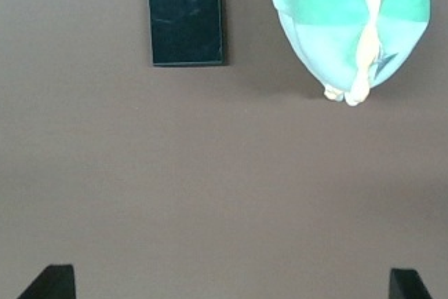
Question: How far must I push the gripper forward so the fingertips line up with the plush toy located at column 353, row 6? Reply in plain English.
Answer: Along the gripper's pointing direction, the plush toy located at column 353, row 6 lies ahead of the fingertips by 0.216 m.

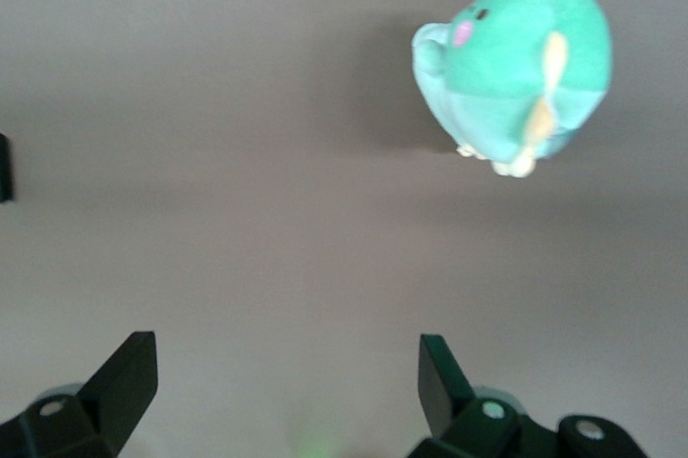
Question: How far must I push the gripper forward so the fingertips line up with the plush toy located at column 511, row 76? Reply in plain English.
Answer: Along the gripper's pointing direction, the plush toy located at column 511, row 76 lies ahead of the fingertips by 0.119 m.

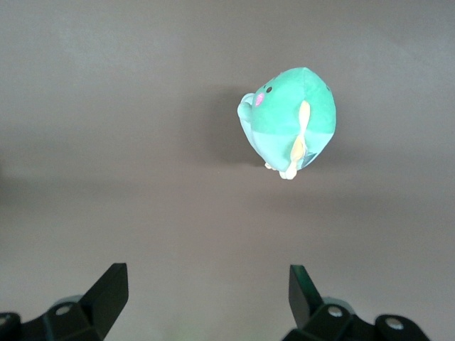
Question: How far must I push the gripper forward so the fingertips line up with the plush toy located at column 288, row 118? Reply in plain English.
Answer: Along the gripper's pointing direction, the plush toy located at column 288, row 118 lies ahead of the fingertips by 0.153 m.

